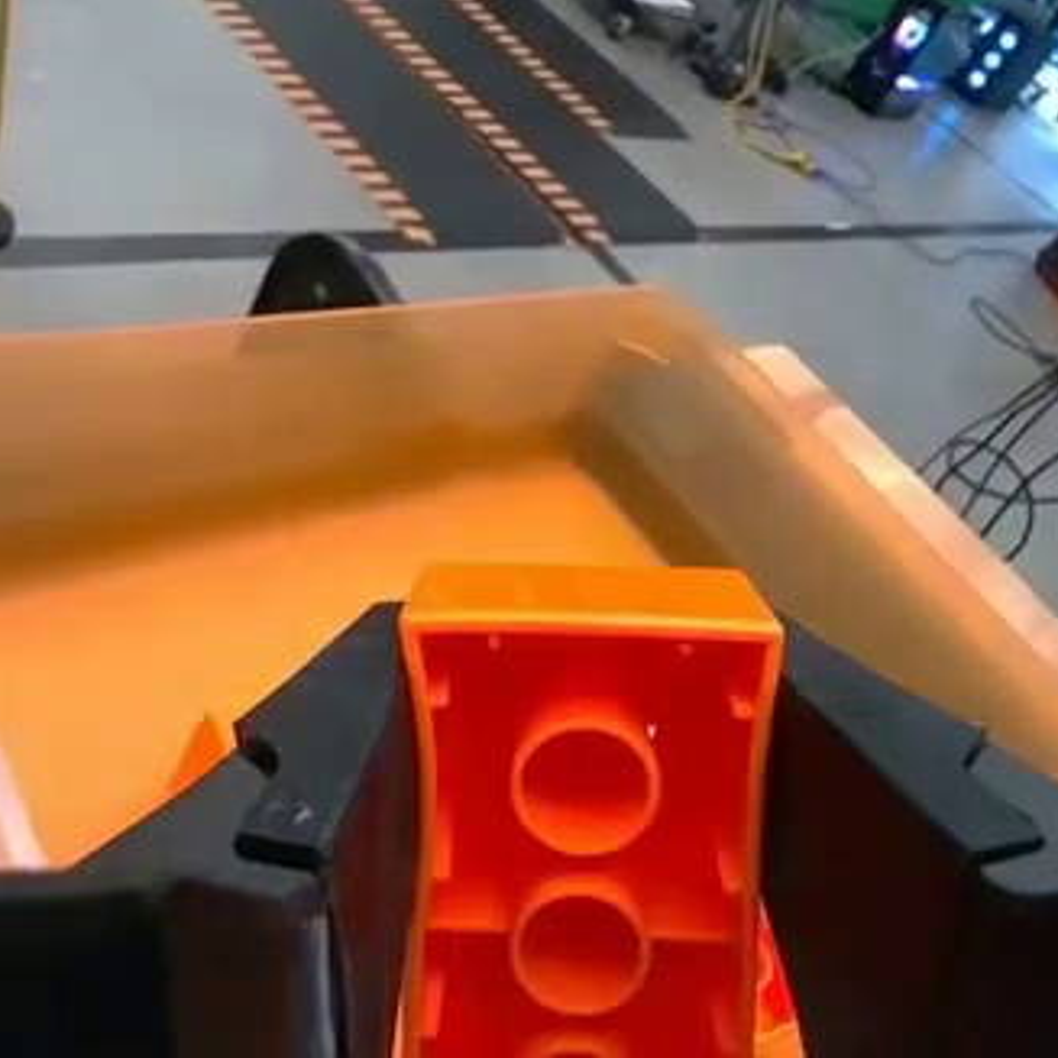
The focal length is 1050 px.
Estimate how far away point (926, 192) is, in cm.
370.4
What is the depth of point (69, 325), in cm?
150.8
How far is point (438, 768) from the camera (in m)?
0.088
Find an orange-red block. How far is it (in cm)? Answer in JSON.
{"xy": [596, 671], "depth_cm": 8.6}
